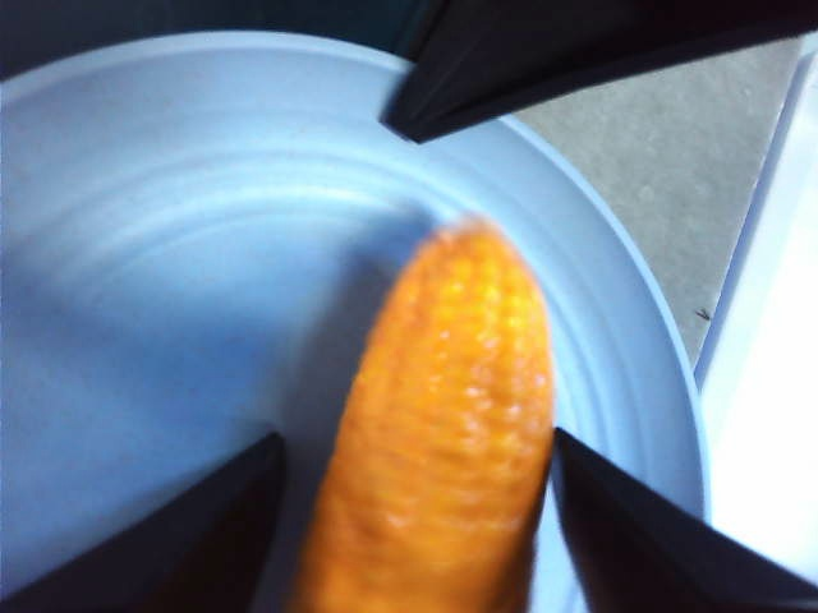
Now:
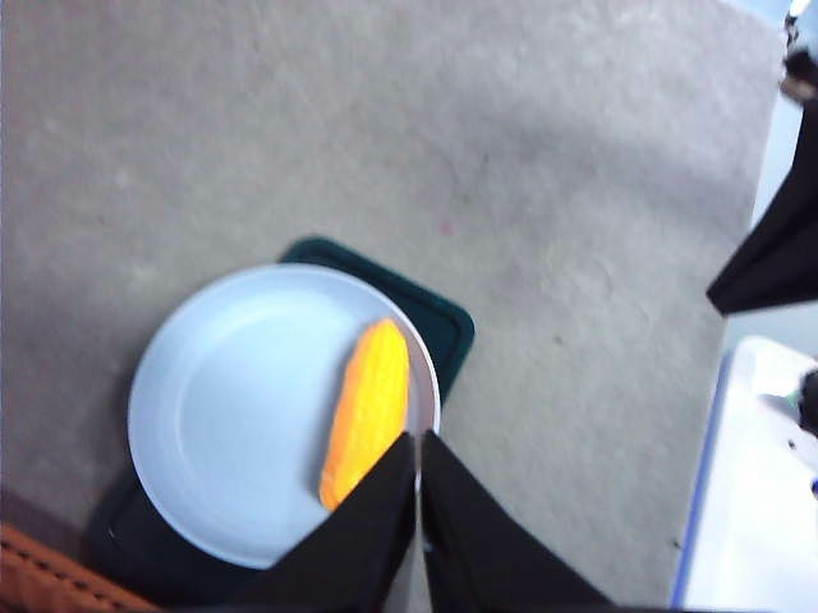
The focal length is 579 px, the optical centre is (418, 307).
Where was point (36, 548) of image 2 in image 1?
out of view
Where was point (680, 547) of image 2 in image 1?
[709, 318]
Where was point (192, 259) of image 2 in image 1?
out of view
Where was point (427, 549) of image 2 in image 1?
on the gripper
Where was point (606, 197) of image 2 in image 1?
out of view
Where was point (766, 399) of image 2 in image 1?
out of view
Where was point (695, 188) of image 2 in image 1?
out of view
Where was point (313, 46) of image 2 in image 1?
out of view
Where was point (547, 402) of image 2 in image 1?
[554, 116]
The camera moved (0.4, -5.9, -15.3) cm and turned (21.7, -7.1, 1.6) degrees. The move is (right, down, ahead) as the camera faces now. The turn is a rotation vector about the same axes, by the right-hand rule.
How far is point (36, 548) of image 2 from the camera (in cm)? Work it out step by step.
Same point in image 1: out of view, so can't triangulate
Estimated depth ≈ 30.4 cm
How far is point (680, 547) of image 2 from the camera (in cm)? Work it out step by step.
Same point in image 1: (709, 318)
Lens distortion: small
Corrected for the turn = (709, 318) rotated by (-21.7, 7.1, -1.6) degrees = (840, 550)
Shift in x = 840 − 680 = 160 px
Pixels from centre = 840 − 418 = 422 px
Depth = (focal length × move right − pixels from centre × move ahead) / shift = (579 × 0.4 − 422 × (-15.3)) / 160 = (231.6 − (-6456.6)) / 160 = 6688.2 / 160 = 41.8 cm
